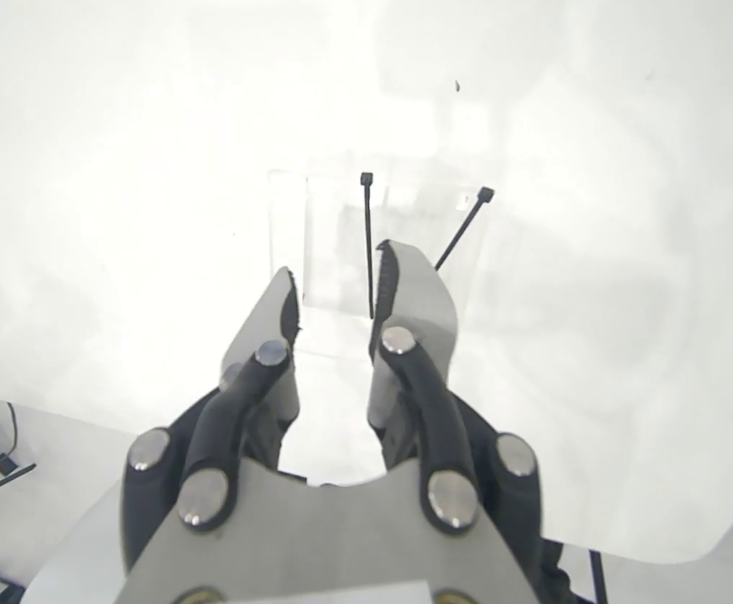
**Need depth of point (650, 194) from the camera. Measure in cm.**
15.2 centimeters.

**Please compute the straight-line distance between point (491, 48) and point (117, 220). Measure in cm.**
23.9 centimeters.

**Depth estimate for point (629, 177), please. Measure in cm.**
15.0 centimeters.

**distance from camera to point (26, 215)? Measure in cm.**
21.1 centimeters.

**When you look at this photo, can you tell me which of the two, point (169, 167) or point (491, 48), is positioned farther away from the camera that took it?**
Point (169, 167).

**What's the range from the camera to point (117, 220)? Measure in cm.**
20.2 centimeters.

